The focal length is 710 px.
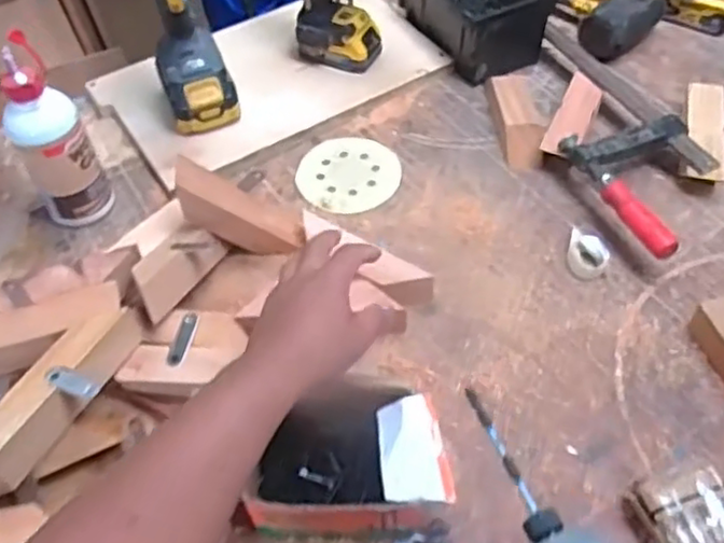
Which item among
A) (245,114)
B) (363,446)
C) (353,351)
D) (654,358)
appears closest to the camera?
(353,351)

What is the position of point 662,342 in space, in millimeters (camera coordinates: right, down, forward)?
(286, 67, 679)

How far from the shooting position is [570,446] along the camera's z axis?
0.623m

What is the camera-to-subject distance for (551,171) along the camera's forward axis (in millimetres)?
824

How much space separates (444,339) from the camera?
692 mm

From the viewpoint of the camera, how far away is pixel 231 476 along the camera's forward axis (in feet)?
1.387

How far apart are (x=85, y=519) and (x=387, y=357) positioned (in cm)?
35.5

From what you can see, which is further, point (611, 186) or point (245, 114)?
point (245, 114)

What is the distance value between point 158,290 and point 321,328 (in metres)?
0.222

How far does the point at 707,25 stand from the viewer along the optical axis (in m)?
0.955

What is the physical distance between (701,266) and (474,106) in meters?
0.336

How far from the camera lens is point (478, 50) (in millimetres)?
869

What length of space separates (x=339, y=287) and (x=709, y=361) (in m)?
0.374

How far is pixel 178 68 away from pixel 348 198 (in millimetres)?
250

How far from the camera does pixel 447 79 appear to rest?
927 mm

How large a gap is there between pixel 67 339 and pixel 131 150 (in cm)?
33.3

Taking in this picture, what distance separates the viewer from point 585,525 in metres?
0.588

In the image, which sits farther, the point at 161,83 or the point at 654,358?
the point at 161,83

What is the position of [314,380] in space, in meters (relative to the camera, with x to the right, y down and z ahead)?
(-0.032, 0.074, 0.490)

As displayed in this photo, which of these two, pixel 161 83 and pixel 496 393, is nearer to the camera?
pixel 496 393

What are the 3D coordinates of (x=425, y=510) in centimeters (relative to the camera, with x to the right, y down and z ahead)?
(5.2, 19.4, 59.3)

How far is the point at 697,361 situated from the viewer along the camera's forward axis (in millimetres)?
664

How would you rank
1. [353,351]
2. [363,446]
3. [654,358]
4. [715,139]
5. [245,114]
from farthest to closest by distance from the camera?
[245,114], [715,139], [654,358], [363,446], [353,351]
